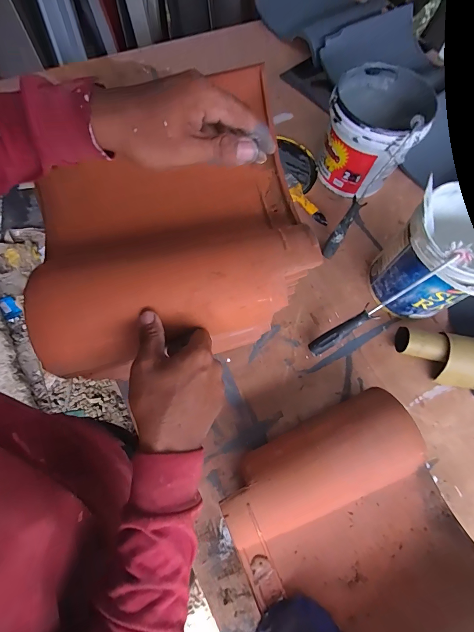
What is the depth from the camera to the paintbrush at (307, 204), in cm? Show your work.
Edges: (285, 173), (325, 226)
Real size across the line of sight: about 15.0 cm
Apparent size = sqrt((325 - 285)^2 + (226 - 173)^2) = 66 px
Focal length: about 320 px
Depth = focal length * real size / apparent size = 320 * 15.0 / 66 = 72.7 cm
